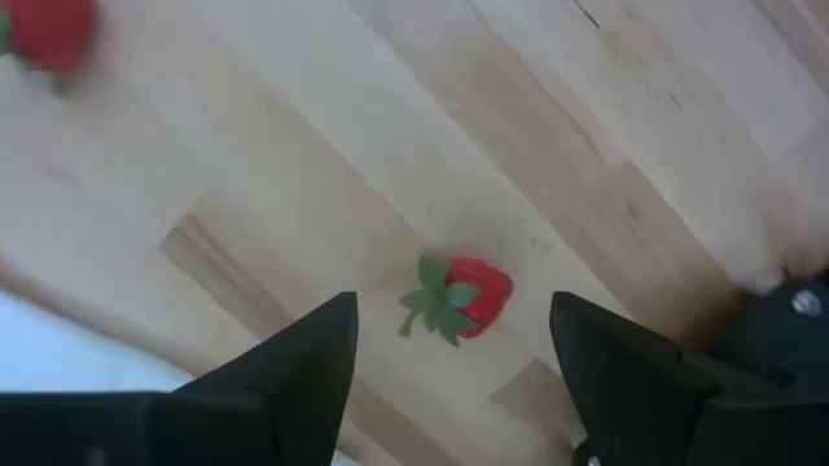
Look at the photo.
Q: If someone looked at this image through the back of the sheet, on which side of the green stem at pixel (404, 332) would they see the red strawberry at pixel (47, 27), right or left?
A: right
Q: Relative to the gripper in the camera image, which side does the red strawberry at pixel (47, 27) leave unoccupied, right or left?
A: right
